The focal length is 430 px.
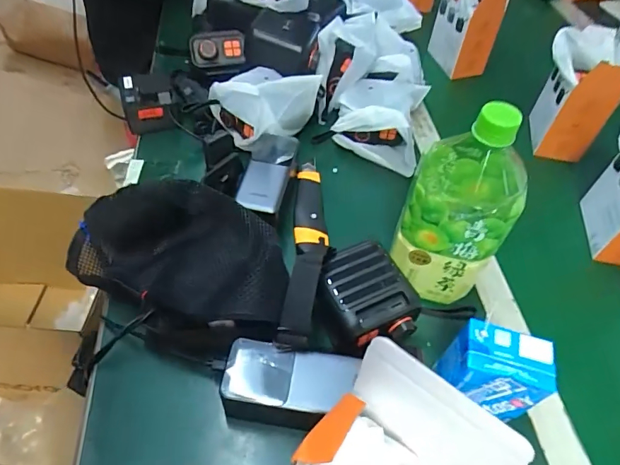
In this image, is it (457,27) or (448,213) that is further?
(457,27)

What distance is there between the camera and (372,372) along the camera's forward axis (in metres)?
0.27

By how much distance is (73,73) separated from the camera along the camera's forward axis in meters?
1.57

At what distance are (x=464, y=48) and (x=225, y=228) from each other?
489 mm

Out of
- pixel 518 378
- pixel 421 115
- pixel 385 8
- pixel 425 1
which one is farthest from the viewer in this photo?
pixel 425 1

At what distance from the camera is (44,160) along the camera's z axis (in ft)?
6.02

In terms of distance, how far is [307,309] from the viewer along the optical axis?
1.237 feet

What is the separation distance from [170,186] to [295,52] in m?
0.25

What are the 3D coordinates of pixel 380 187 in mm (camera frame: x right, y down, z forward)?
(92, -58, 564)

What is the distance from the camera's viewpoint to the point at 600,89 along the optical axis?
524 millimetres

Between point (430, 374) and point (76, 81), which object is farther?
point (76, 81)

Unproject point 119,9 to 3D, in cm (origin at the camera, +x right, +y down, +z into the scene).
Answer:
(-37.5, -43.8, 85.3)

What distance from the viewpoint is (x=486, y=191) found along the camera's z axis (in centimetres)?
41.9

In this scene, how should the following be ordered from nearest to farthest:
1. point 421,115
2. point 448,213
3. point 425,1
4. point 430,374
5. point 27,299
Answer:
1. point 430,374
2. point 448,213
3. point 421,115
4. point 425,1
5. point 27,299

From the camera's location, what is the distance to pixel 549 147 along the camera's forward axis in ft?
2.02

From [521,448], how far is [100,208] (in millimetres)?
442

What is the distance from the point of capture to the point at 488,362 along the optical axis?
12.66 inches

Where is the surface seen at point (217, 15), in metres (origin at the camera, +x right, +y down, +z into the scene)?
(-0.131, -0.308, 0.615)

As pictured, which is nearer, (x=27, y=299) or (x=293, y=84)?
(x=293, y=84)

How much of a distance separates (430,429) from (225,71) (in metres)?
0.52

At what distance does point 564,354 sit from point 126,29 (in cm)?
98.8

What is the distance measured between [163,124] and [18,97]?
1.59 metres

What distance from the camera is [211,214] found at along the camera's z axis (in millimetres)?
468
